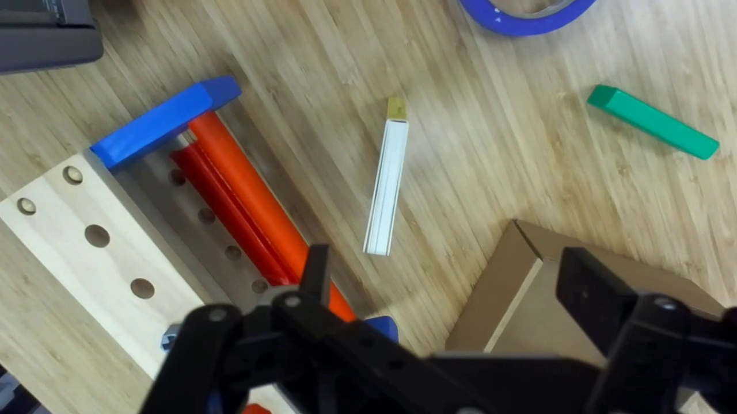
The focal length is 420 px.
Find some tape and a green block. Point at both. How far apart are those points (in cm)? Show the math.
Tape: pixel (502, 22), depth: about 27.9 cm
Green block: pixel (610, 99), depth: about 29.6 cm
Difference across the image: about 9.3 cm
Depth difference = 29.6 - 27.9 = 1.7 cm
Distance = sqrt(difference across the image^2 + depth difference^2) = sqrt(9.3^2 + 1.7^2) = 9.5 cm
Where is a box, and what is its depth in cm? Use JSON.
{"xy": [528, 332], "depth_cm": 40.4}
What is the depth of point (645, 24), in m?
0.301
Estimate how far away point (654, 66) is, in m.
0.311
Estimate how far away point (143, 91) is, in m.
0.330
